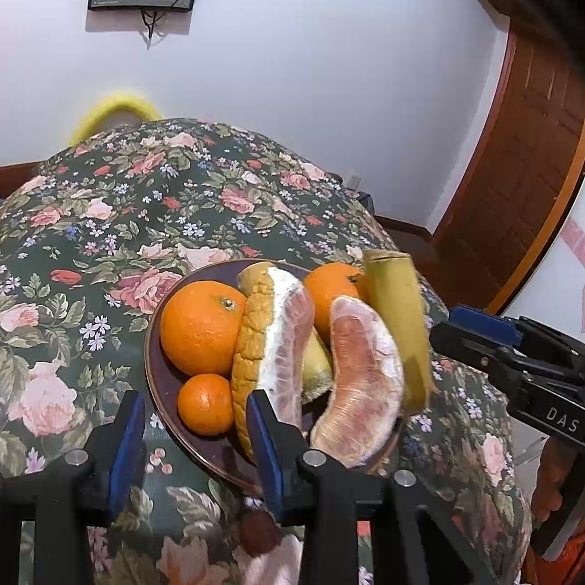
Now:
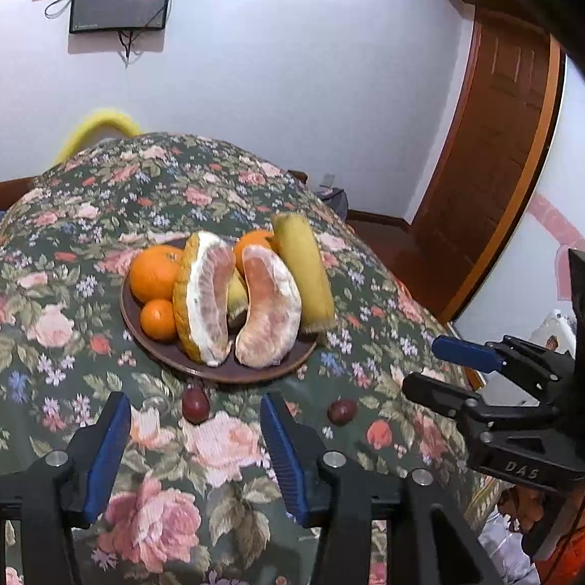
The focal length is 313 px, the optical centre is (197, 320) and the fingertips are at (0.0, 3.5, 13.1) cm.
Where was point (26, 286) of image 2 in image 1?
[7, 328]
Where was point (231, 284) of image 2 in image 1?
[308, 348]
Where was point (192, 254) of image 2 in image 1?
[266, 309]
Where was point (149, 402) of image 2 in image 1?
[193, 526]
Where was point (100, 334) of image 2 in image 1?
[116, 416]
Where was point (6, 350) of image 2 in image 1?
out of view
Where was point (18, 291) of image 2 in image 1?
out of view
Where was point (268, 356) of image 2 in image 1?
[355, 458]
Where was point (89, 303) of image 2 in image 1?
[99, 362]
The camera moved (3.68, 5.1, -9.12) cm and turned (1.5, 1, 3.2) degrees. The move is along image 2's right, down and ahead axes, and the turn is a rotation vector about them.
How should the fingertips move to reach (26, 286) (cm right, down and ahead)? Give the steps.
Same point in image 1: (7, 328)
Lens distortion: too large to triangulate
Estimated depth ≈ 27.3 cm
Right of the camera ≈ -16.9 cm
Down from the camera ≈ -3.3 cm
Offset = (right, down, depth) − fingertips = (-16.9, -3.3, 27.3) − (0.0, 3.5, 13.1) = (-16.9, -6.8, 14.2) cm
Would the fingertips close on that exact spot? no
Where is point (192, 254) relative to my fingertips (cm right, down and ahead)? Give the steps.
Same point in image 1: (266, 309)
Lens distortion: small
Without the rotation = (266, 309) rotated by (-1.5, -1, -3.2) degrees = (260, 314)
Parallax in x = 260 − 192 = 68 px
Pixels from centre = 260 − 197 = 63 px
Depth = (focal length × move right − pixels from centre × move ahead) ÷ parallax = (313 × 3.68 − 63 × (-9.12)) ÷ 68 = (1151.84 − (-574.56)) ÷ 68 = 1726.4 ÷ 68 = 25.4 cm
Right of the camera = (x − centre x) × depth ÷ focal length = (192 − 197) × 25.4 ÷ 313 = -0.4 cm
Down from the camera = (y − centre y) × depth ÷ focal length = (254 − 320) × 25.4 ÷ 313 = -5.4 cm
Offset = (right, down, depth) − fingertips = (-0.4, -5.4, 25.4) − (0.0, 3.5, 13.1) = (-0.4, -8.9, 12.3) cm
Would the fingertips close on that exact spot? no
